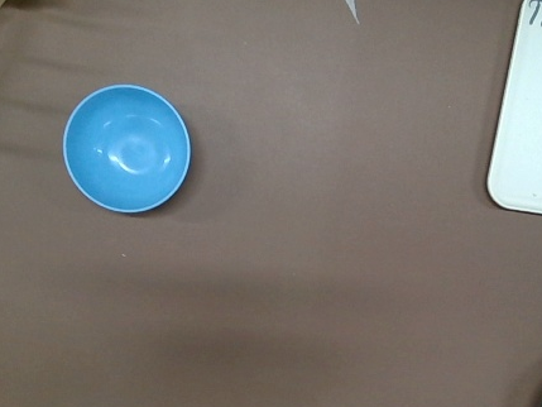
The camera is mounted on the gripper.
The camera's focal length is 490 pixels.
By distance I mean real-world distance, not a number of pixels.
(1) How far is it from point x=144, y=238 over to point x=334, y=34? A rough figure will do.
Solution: 13 inches
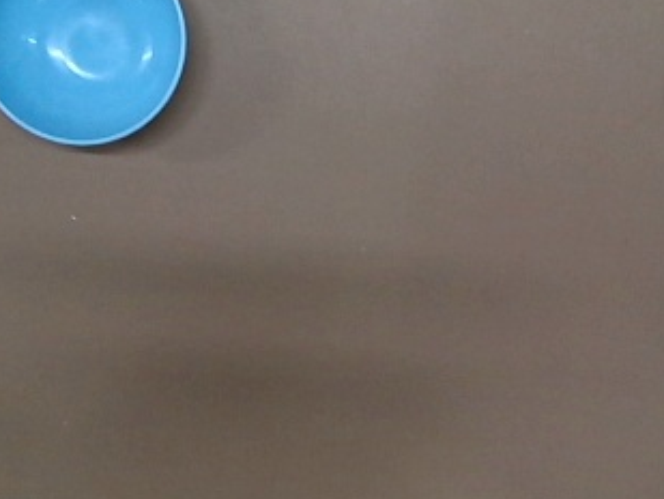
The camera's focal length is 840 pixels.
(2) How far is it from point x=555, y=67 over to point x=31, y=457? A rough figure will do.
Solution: 19 inches
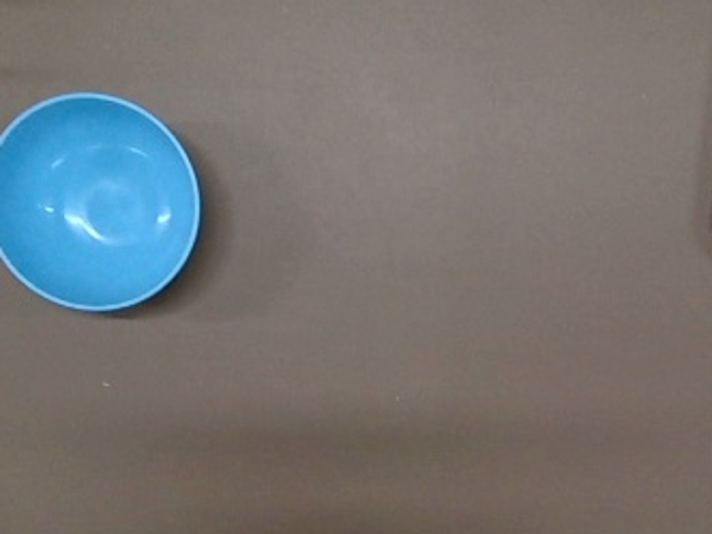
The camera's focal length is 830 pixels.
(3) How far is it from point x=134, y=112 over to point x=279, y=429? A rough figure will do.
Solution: 9 inches
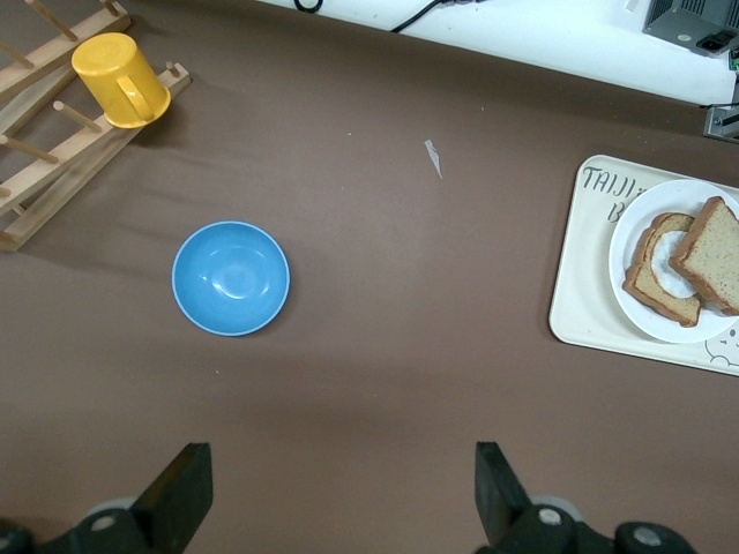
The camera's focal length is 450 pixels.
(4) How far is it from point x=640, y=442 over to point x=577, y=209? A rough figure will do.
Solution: 14 inches
